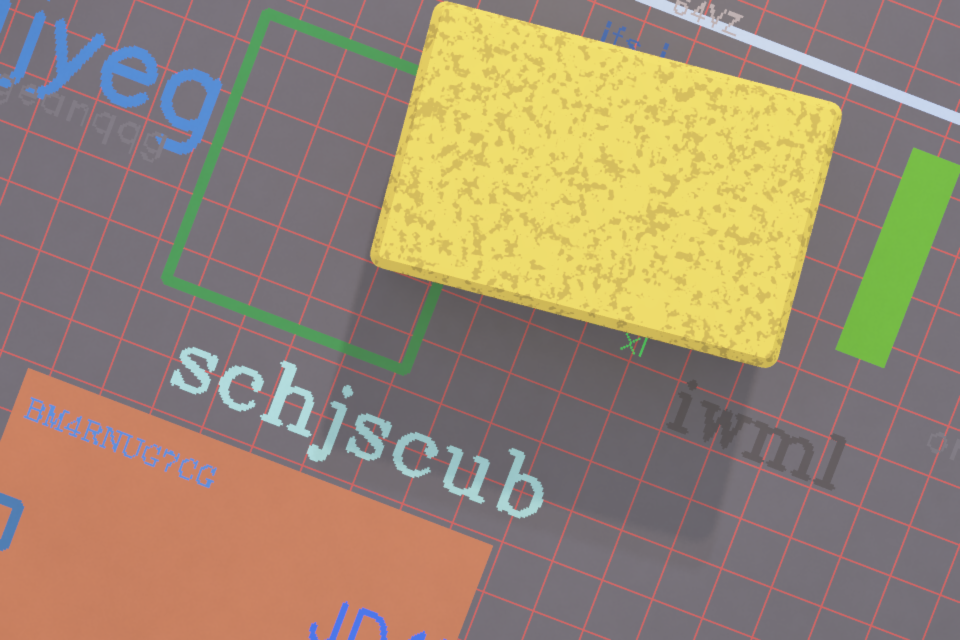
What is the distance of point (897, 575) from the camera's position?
0.34 meters

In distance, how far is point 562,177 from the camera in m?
0.31

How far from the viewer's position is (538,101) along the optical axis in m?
0.31

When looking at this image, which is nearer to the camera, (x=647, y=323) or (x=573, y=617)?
(x=647, y=323)

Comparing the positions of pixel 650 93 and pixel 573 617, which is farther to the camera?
pixel 573 617

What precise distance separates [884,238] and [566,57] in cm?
8.8

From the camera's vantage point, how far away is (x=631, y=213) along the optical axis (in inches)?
12.07

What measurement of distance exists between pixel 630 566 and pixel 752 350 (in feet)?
0.21

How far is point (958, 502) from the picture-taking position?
34.1cm

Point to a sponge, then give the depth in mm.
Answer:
(605, 184), 307 mm

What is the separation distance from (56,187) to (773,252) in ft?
0.52

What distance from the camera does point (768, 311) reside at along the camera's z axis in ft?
1.01

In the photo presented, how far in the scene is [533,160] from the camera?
1.006 ft

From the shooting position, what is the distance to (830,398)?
0.34 m

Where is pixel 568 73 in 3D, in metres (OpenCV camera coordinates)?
(0.018, -0.050, 0.306)

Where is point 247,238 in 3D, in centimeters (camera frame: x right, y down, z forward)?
(-5.2, -1.8, 34.0)

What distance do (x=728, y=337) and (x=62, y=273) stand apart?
149mm
